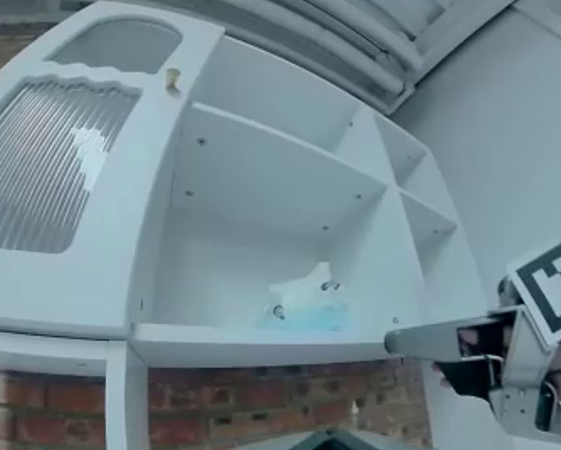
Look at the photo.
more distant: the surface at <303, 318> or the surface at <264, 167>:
surface at <264, 167>
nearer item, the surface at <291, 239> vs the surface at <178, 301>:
surface at <178, 301>
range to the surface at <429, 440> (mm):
513
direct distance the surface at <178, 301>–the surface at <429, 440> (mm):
843
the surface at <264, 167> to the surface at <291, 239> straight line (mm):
216
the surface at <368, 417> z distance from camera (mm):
501
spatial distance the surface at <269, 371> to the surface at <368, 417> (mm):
312
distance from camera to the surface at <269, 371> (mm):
486
